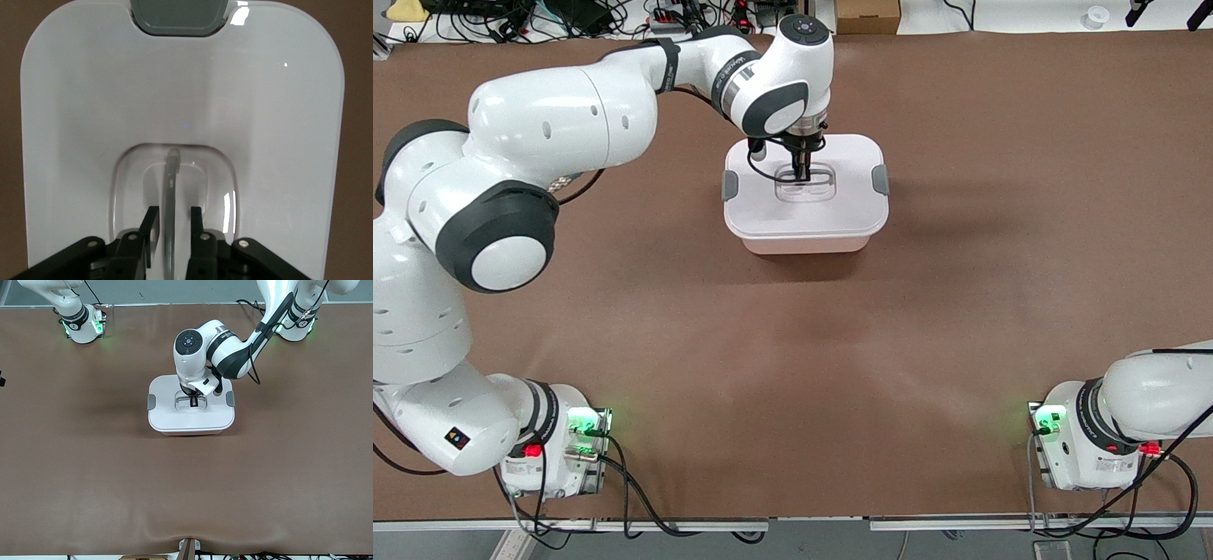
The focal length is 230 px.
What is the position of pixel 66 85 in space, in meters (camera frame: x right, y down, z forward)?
(-0.086, -0.040, 0.158)

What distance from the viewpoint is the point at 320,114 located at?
0.153m

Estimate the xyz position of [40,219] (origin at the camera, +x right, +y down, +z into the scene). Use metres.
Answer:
(-0.114, 0.059, 0.172)

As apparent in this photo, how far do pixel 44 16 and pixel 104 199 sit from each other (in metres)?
0.137

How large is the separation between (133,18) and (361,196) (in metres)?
0.209

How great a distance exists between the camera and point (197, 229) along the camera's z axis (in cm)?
12.9

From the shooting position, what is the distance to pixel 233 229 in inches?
6.63

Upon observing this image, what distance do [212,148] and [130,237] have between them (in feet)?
0.255

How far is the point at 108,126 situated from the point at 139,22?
0.074 metres

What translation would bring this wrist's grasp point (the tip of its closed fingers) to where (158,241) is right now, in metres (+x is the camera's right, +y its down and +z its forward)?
(-0.012, 0.012, 0.006)

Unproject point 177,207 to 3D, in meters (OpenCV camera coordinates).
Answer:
(-0.008, 0.048, 0.167)

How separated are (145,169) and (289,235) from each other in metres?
0.117

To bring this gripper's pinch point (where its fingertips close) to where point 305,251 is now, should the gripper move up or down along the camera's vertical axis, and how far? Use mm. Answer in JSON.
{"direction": "down", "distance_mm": 19}

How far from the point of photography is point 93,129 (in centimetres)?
16.1

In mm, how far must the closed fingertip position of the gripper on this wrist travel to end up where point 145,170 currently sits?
47

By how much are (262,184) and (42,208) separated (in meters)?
0.166

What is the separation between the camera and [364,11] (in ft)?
0.498

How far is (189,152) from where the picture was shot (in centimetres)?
16.1

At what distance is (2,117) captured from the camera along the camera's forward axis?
16.9cm

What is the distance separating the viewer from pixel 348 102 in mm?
157

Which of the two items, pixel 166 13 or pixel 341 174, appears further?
pixel 341 174

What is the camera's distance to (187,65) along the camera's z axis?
0.499 ft

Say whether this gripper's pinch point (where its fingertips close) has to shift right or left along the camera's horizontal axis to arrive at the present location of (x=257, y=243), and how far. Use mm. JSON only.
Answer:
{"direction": "right", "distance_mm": 45}
